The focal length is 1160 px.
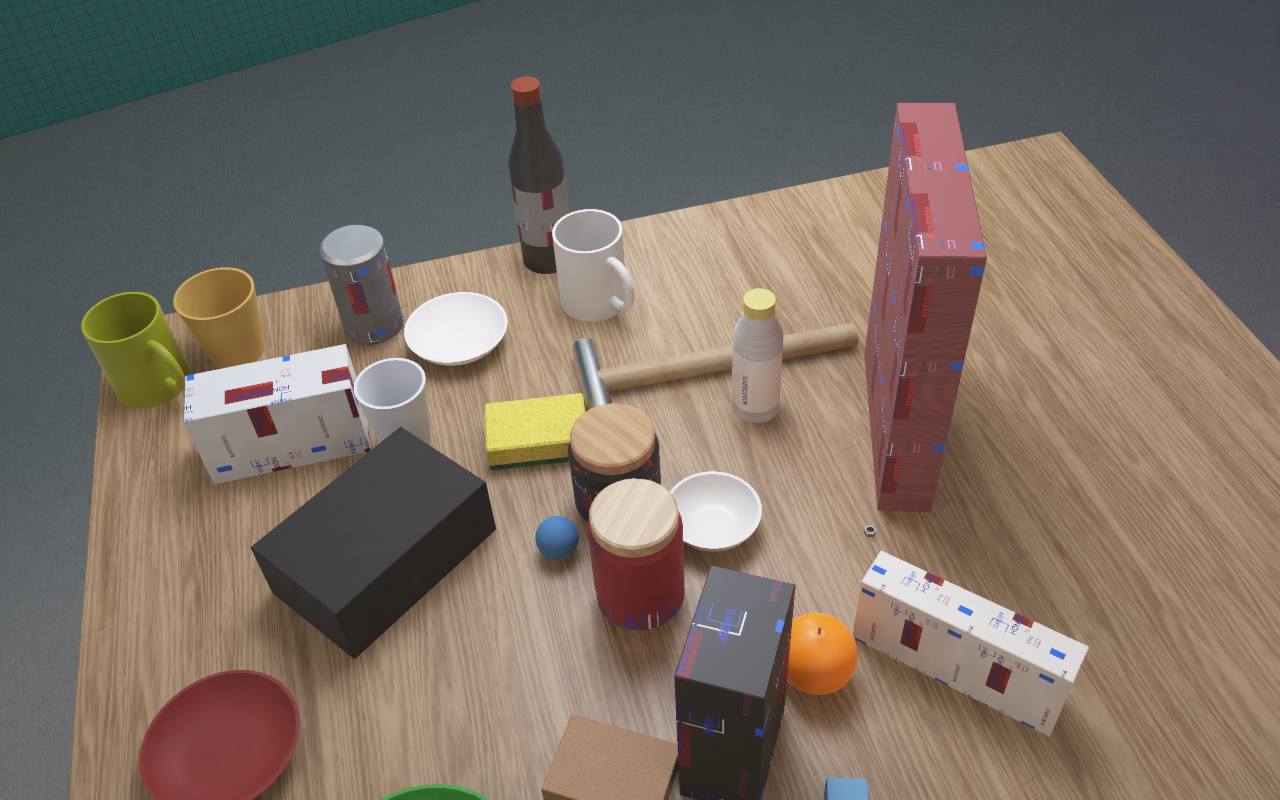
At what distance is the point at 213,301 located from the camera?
1.26m

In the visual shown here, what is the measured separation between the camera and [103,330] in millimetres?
1214

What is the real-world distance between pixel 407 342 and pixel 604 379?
221mm

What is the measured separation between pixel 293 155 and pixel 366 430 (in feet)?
6.58

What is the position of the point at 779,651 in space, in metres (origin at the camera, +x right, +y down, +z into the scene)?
(0.096, 0.173, 0.795)

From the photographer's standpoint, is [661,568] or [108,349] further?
[108,349]

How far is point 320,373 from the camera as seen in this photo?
1115 millimetres

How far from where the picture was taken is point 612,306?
1280 mm

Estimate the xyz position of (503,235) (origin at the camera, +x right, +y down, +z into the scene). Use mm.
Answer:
(-318, -383, 2692)

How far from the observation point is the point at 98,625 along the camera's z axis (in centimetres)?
103.8

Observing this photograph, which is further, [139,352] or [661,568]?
[139,352]

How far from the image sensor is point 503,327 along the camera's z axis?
1.25 metres

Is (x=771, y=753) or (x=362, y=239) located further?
(x=362, y=239)

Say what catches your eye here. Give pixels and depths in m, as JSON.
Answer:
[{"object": "hammer", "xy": [689, 363], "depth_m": 1.201}, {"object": "ball", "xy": [557, 537], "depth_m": 1.037}]

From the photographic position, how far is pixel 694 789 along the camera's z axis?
2.911ft

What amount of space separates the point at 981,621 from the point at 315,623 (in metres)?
0.56

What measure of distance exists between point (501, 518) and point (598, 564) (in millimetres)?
175

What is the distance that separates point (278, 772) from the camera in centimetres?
90.6
